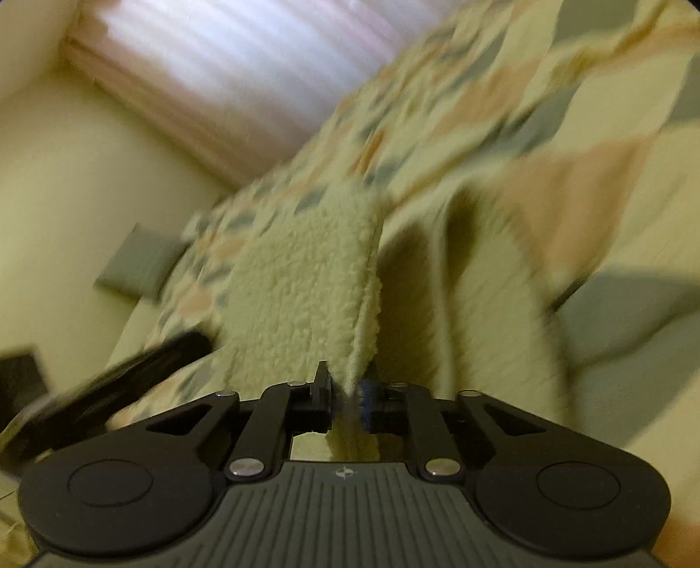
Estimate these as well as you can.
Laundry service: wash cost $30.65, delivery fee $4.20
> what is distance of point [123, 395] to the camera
6.0 in
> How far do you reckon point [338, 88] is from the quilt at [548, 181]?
71.4 in
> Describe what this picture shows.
A black gripper holds up a fold of pale, fleecy fabric beside a bed covered with patterned bedding, with a curtain and a pillow in the blurred background.
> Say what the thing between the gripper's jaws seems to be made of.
Soft, fleecy fabric
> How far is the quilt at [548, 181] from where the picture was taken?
9.1 in
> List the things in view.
Gripper, fleecy cloth, patterned bedding, pillow, curtain, wall
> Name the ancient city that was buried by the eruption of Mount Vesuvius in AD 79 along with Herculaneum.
Pompeii
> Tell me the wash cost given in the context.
The wash cost is $30.65.
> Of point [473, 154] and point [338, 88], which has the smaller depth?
Point [473, 154]
